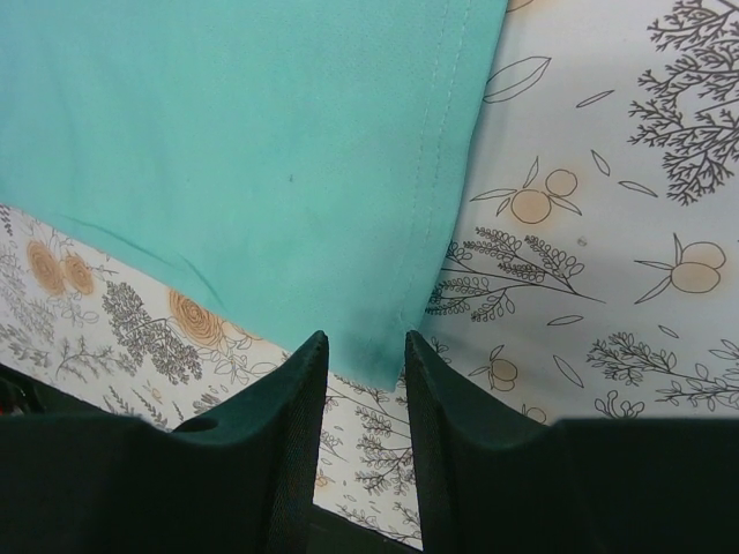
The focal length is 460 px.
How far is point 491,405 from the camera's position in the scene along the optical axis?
0.086m

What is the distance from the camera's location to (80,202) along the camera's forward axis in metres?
0.253

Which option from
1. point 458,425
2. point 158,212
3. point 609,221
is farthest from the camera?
point 158,212

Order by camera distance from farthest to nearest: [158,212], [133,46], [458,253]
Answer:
[158,212], [133,46], [458,253]

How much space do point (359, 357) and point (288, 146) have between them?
8.8 centimetres

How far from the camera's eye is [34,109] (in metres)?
0.243

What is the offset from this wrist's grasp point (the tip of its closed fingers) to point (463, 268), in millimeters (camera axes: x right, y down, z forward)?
(33, -24, 6)

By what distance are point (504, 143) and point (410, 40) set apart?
42mm

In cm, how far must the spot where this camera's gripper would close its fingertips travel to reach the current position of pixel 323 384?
2.6

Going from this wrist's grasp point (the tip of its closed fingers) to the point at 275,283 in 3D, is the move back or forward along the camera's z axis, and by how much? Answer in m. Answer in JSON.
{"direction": "forward", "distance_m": 0.051}

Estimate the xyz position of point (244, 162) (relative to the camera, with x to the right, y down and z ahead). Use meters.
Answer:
(-0.051, -0.049, 0.184)

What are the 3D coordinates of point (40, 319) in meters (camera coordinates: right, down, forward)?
(-0.250, 0.028, 0.341)

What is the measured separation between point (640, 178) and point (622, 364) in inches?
2.27

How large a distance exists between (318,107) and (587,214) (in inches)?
3.73

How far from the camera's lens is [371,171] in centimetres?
15.7

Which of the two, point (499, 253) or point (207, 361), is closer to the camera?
point (499, 253)

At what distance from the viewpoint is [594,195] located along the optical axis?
0.127 m

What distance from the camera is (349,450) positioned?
0.220 metres

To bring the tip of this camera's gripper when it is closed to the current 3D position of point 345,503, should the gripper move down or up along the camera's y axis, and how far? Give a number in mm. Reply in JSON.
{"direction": "down", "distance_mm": 98}

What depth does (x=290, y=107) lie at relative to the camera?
0.537ft

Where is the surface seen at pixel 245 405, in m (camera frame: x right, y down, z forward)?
(-0.023, 0.023, 0.085)

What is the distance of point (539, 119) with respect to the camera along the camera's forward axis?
0.416 feet

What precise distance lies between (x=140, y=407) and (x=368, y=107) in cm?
27.1

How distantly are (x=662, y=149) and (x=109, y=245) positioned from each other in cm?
26.1

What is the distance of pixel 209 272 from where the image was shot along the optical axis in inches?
8.58

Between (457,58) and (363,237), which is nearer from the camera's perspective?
(457,58)

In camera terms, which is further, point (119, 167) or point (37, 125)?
point (37, 125)
